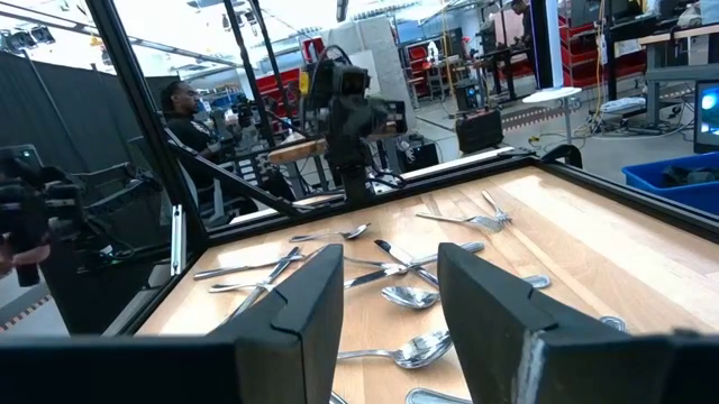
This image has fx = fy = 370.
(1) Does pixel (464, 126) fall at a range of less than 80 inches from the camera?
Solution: no
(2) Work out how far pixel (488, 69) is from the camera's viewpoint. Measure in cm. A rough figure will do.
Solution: about 476 centimeters
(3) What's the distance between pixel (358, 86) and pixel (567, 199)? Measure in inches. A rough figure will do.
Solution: about 15 inches
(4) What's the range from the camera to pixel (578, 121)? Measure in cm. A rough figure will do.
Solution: about 434 centimeters
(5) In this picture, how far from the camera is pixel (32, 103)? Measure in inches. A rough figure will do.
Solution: about 90 inches
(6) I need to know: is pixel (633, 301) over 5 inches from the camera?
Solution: yes
